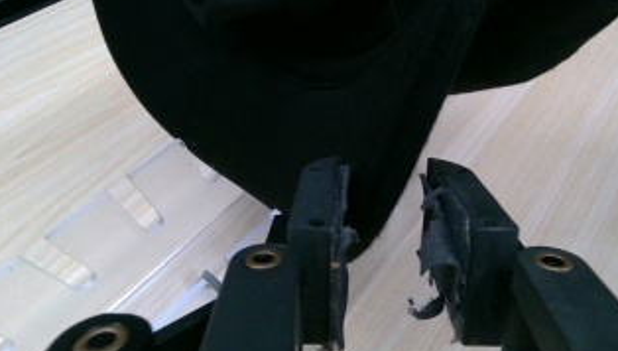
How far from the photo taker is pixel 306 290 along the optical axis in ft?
0.255

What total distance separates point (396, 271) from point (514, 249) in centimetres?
15.9

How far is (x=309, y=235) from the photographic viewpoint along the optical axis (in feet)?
0.248

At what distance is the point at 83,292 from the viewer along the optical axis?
0.205m

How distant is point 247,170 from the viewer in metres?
0.183

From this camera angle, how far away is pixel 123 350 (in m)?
0.059

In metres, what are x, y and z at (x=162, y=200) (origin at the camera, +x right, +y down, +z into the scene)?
(-0.071, 0.012, 0.216)

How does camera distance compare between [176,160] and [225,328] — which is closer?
[225,328]

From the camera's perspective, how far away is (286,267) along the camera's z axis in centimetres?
7.1

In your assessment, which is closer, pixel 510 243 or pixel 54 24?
pixel 510 243

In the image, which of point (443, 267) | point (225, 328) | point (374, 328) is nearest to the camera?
point (225, 328)

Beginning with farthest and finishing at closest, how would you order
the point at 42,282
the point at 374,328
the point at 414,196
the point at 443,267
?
1. the point at 414,196
2. the point at 374,328
3. the point at 42,282
4. the point at 443,267

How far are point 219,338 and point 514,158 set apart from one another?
26.1 cm

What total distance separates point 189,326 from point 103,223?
144 mm

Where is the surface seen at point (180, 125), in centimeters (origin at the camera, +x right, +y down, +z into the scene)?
(-5.7, -2.2, 19.5)

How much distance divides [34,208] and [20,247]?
2.8cm

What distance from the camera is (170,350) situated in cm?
6.6

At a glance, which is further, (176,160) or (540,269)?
(176,160)

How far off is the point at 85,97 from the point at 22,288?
20.4cm

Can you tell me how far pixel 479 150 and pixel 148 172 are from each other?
0.202 m

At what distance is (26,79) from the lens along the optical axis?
0.364 m

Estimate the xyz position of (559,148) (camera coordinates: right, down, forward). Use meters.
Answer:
(0.168, -0.018, 0.271)

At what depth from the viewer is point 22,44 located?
39.7cm
